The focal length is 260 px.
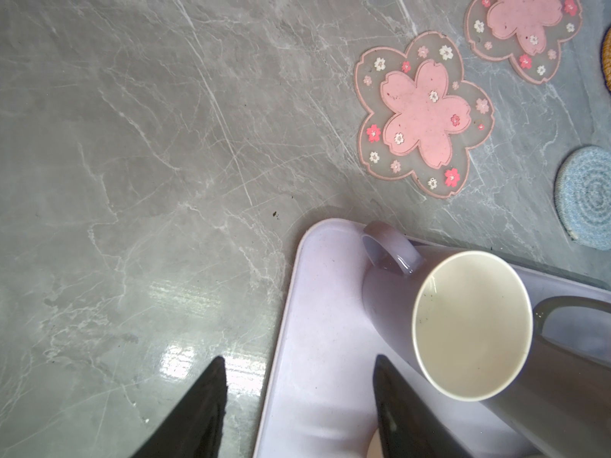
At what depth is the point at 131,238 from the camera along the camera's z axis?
8.15 inches

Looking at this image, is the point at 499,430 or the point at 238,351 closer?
the point at 238,351

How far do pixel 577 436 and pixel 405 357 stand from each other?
113 mm

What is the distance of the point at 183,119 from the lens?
0.705ft

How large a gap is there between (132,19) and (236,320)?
25.1 centimetres

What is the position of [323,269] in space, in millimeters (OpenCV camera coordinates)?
(16, 34, 233)

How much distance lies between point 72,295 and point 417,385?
309 mm

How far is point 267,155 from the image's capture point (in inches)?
8.97

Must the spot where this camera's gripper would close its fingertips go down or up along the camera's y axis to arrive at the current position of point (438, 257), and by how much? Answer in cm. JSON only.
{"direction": "up", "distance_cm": 3.3}

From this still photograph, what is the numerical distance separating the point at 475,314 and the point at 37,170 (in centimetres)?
35.3

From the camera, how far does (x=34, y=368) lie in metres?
0.19

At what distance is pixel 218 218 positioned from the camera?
0.721ft

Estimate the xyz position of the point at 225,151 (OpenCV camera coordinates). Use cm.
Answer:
(-7.0, -6.3, 22.1)

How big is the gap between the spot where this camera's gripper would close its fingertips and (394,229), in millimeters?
110

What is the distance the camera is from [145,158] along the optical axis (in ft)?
0.69

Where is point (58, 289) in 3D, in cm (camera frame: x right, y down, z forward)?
(-19.3, 4.4, 19.7)

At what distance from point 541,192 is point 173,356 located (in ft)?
1.30

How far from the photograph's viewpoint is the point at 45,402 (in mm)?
195

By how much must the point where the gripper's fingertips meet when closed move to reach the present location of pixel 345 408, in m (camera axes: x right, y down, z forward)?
(0.039, 0.103, 0.142)

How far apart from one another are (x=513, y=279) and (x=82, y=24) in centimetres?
36.5

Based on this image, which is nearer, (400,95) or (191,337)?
(191,337)

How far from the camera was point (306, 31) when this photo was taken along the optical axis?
0.773 ft

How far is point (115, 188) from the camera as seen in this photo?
0.672ft

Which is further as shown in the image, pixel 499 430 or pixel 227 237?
pixel 499 430

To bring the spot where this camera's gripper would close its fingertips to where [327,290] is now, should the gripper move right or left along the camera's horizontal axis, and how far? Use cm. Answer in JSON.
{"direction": "right", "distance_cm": 2.2}
